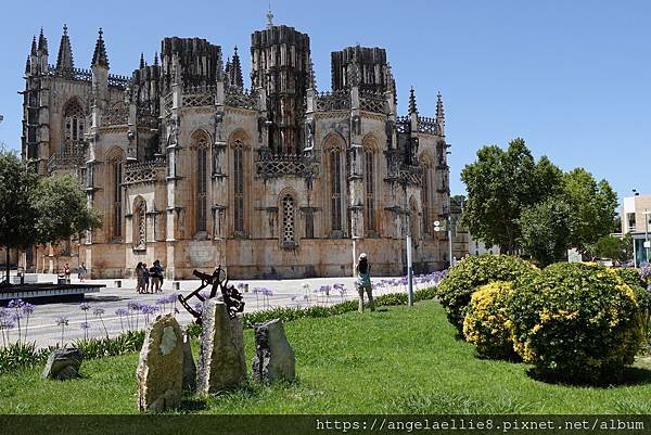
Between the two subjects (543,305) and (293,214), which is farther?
(293,214)

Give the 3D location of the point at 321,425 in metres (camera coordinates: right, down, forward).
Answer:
(-0.04, 2.26, 6.54)

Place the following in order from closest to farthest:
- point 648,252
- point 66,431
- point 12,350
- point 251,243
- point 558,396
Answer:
point 66,431 < point 558,396 < point 12,350 < point 251,243 < point 648,252

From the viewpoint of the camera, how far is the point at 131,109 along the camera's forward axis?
47438mm

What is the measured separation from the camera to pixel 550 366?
8641 mm

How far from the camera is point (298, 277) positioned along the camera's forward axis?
43281mm

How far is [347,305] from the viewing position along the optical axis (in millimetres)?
20359

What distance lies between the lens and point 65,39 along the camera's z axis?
64.9 metres

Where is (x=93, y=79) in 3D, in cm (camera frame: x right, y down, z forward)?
(-2099, -1249, 5456)

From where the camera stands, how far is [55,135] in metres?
61.4

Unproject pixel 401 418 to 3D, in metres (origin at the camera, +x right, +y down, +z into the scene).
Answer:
(0.86, 2.25, 6.75)

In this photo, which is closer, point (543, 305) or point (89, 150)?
point (543, 305)

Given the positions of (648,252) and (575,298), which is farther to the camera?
(648,252)

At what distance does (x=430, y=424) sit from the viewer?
649 centimetres

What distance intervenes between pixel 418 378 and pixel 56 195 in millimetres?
24564

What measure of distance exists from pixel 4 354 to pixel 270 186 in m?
33.6

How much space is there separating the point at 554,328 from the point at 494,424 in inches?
102

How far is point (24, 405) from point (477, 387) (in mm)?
6036

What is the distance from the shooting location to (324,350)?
1183 cm

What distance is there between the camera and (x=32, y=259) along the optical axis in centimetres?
5988

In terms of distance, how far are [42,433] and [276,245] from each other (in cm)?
3683

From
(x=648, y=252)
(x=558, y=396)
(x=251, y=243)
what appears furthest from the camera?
(x=648, y=252)

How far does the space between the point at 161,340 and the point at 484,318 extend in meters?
5.86
